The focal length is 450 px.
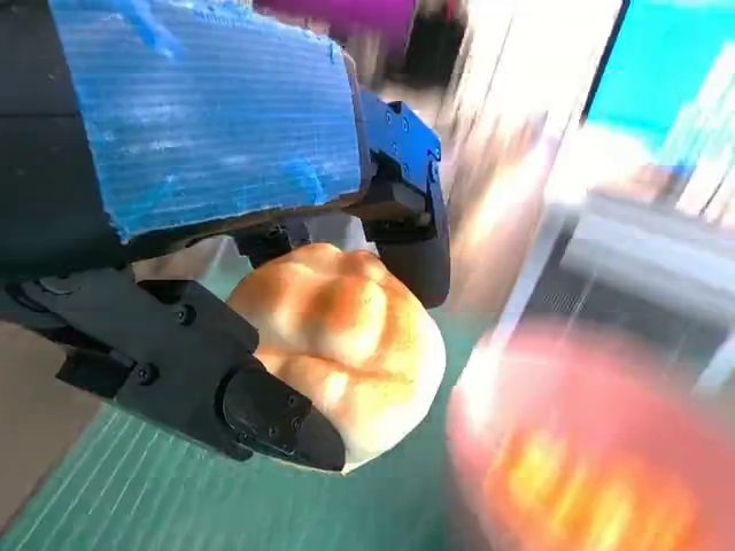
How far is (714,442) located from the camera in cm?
27.1

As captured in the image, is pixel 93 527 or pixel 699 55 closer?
pixel 93 527

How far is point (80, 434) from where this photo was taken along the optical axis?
0.843 feet

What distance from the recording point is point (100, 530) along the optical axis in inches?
8.63

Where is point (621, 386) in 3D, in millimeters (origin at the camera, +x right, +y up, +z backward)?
(177, -75, -309)

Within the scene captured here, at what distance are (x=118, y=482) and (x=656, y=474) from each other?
0.316 m

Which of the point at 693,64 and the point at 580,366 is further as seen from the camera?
the point at 693,64

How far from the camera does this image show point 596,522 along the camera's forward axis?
0.225 m

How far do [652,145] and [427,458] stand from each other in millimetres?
1039

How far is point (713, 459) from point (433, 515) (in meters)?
0.170

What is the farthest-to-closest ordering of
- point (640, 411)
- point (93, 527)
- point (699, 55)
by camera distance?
point (699, 55), point (640, 411), point (93, 527)

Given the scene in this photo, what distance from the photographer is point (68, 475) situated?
0.778 ft

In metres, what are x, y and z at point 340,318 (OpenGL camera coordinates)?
(-0.006, -0.010, -0.113)

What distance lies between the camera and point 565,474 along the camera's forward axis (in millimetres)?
247

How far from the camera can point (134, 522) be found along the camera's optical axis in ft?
0.741

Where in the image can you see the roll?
[350, 346]

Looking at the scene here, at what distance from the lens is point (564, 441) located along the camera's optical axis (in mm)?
302

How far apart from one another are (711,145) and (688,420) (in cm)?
98.2
